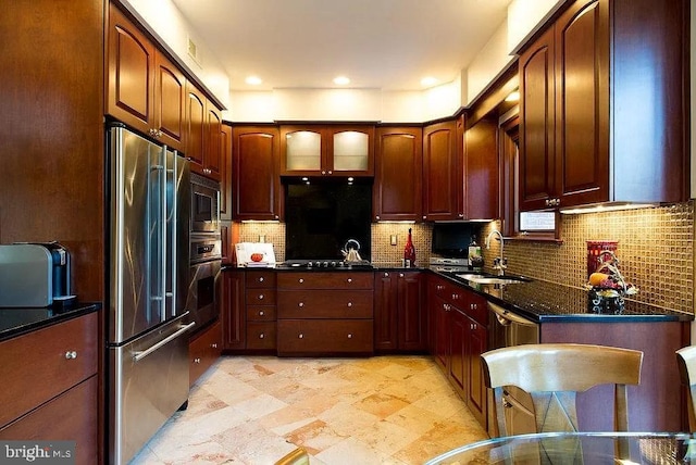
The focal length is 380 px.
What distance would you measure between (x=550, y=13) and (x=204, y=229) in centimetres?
274

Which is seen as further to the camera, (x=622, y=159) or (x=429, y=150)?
(x=429, y=150)

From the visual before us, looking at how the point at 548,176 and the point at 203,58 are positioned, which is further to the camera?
the point at 203,58

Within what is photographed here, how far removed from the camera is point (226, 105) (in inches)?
146

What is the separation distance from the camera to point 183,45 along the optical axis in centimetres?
271

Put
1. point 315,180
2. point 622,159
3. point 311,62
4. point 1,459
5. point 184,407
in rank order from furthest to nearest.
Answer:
point 315,180 → point 311,62 → point 184,407 → point 622,159 → point 1,459

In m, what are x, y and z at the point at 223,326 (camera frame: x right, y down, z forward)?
(-1.25, 0.95, 3.79)

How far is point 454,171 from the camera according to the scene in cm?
376

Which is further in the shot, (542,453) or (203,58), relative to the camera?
(203,58)

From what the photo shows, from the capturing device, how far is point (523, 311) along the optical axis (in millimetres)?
1760

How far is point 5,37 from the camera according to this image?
180cm

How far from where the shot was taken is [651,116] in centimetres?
163

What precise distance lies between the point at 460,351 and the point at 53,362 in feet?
7.83

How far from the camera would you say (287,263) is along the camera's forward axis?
13.9 feet

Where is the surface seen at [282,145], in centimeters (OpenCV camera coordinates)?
(-71, -95, 406)

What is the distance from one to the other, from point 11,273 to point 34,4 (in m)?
1.30

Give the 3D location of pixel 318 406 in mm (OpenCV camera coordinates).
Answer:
(-218, 1274, 2746)

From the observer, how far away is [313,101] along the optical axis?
408 centimetres

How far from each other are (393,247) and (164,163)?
107 inches

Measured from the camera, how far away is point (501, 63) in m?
2.77

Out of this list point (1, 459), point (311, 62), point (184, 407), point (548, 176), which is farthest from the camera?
point (311, 62)

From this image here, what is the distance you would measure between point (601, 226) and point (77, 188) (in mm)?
2802

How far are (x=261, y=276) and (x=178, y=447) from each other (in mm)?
1796
